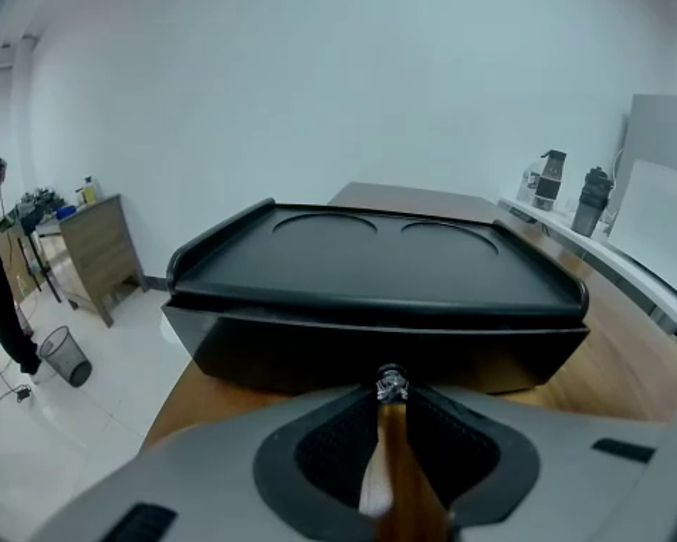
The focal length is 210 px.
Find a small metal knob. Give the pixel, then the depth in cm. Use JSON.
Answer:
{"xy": [392, 385], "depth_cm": 9.6}

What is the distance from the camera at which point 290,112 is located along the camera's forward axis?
77.4 cm

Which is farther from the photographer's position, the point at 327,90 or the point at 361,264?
the point at 327,90

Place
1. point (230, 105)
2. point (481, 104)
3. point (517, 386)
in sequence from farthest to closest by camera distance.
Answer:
point (230, 105), point (481, 104), point (517, 386)

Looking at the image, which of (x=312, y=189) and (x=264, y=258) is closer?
(x=264, y=258)

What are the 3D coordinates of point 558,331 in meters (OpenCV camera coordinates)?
(0.116, 0.033, 0.075)

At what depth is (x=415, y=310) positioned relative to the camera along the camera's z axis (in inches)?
3.71

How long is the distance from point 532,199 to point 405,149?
0.561 m

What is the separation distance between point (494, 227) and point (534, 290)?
0.274 feet

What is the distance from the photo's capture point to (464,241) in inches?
5.28

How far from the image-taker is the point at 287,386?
0.121 metres

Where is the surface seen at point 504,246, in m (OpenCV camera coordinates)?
(0.123, -0.020, 0.130)

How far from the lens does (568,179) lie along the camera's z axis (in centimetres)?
58.9

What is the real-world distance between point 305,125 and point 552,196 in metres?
1.015

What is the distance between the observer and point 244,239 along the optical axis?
0.502 feet

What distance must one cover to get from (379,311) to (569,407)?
164 mm

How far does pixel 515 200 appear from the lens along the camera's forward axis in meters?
0.675

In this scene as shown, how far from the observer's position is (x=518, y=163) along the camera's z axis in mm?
648
